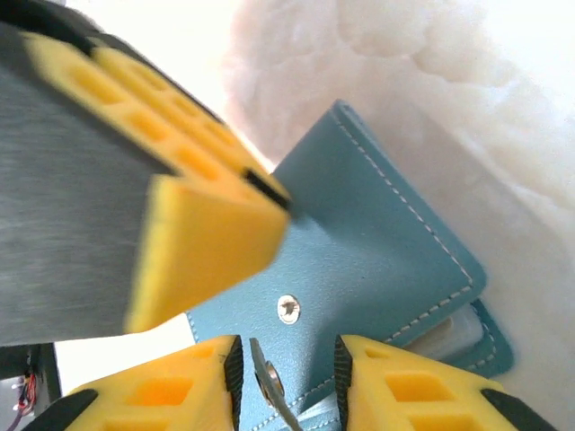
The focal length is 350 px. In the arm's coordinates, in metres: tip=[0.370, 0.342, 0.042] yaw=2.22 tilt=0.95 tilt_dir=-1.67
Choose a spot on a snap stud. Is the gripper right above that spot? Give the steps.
Snap stud: at (287, 308)
Where the gripper would land: (314, 347)
Gap right in the picture ≈ -0.010 m
Gap up in the picture ≈ 0.010 m
Picture right, in the arm's axes = (cos(yaw), sin(yaw)) = (cos(2.22), sin(2.22)) = (-0.605, 0.797)
Picture up, in the arm's axes = (-sin(yaw), cos(yaw)) = (-0.797, -0.605)
Move = gap right · picture right + gap up · picture up = -0.010 · (-0.605, 0.797) + 0.010 · (-0.797, -0.605) = (-0.002, -0.014) m
New position = tip + move = (0.370, 0.342) + (-0.002, -0.014) = (0.368, 0.328) m
Distance to move = √((-0.002)² + (-0.014)²) = 0.014 m
Lined up (within 0.02 m)? 0.014 < 0.02, so yes
